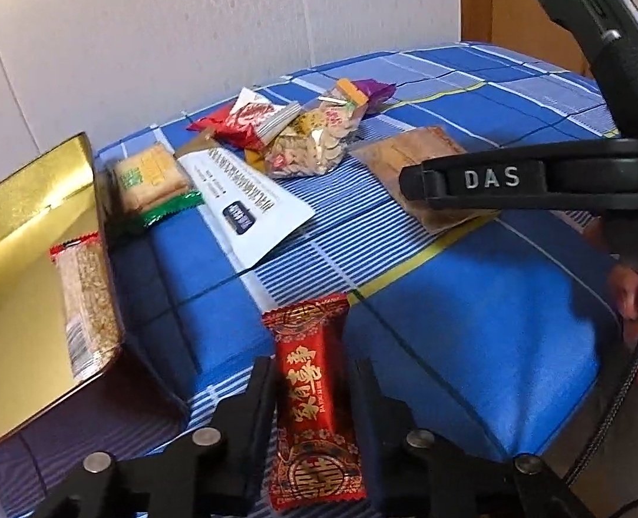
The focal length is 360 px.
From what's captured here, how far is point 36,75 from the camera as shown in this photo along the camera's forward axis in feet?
0.924

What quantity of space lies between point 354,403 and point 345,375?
0.83 inches

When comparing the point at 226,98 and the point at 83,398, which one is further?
the point at 226,98

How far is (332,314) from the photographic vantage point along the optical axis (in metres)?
0.128

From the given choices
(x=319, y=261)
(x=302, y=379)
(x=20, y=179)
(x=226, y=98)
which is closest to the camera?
(x=302, y=379)

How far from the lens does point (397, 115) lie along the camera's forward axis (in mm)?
301

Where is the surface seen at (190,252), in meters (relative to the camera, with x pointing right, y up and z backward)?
(-0.074, 0.004, -0.200)

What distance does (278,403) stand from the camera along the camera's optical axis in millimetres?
108

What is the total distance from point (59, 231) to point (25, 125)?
0.206 metres

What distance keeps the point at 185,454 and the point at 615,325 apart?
18.7 centimetres

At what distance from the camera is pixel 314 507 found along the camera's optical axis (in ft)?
0.330

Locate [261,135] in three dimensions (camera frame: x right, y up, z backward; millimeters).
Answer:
(-38, 83, -232)

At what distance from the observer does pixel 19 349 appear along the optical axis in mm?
160

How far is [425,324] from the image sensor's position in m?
0.150

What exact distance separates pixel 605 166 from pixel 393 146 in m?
0.146

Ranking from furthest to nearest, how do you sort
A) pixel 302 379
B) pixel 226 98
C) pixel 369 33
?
pixel 369 33 → pixel 226 98 → pixel 302 379

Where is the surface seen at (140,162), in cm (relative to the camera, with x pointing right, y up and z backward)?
(-14.3, 7.9, -26.0)

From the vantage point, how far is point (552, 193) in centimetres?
8.6

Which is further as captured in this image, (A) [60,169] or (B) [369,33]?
(B) [369,33]

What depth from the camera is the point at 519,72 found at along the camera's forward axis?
40.7cm

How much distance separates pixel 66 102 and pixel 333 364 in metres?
0.432

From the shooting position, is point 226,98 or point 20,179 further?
point 226,98

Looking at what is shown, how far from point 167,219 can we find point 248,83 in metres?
0.313
